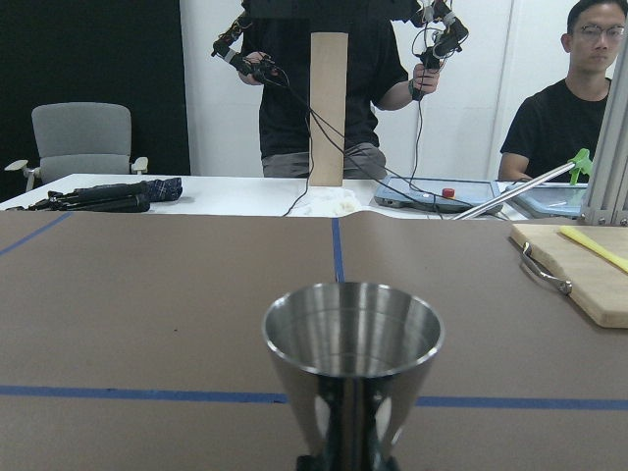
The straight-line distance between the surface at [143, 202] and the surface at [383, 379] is 95.6 cm.
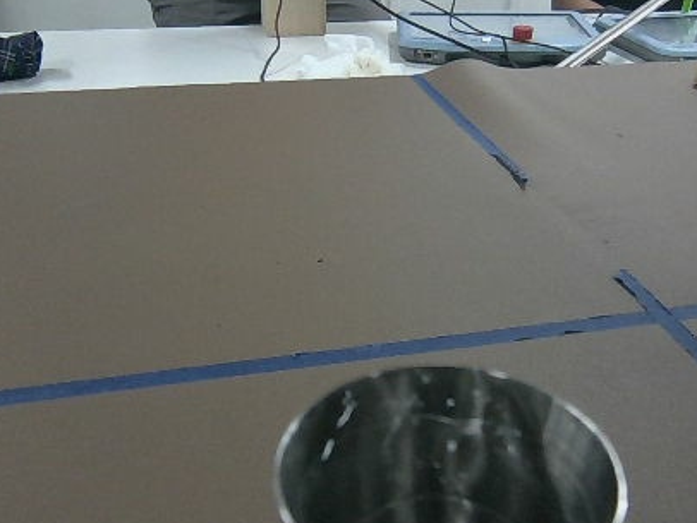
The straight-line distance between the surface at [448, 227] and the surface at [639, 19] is 86.8 cm.
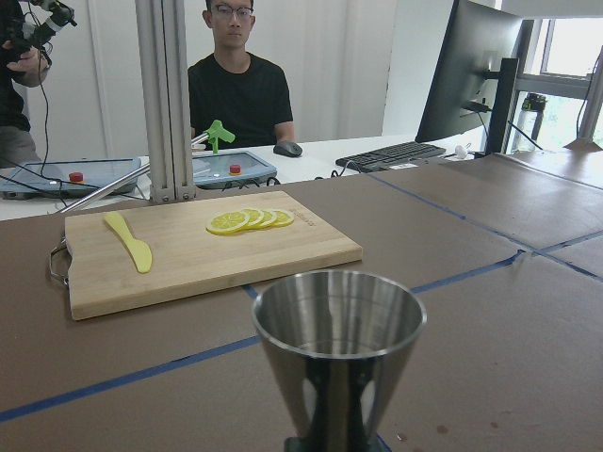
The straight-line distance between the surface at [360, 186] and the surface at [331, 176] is 40.6 cm.
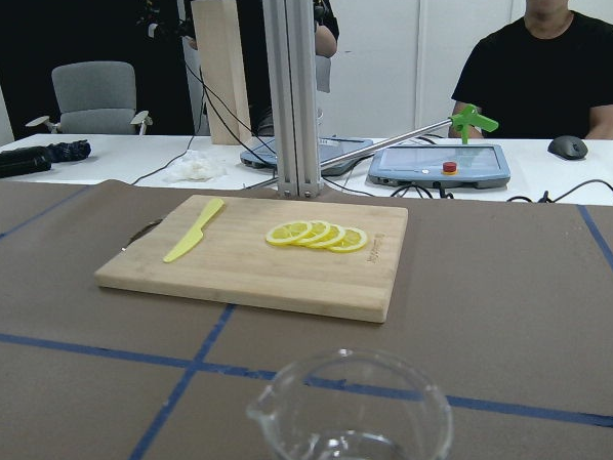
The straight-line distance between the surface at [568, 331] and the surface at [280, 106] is 45.7 cm.
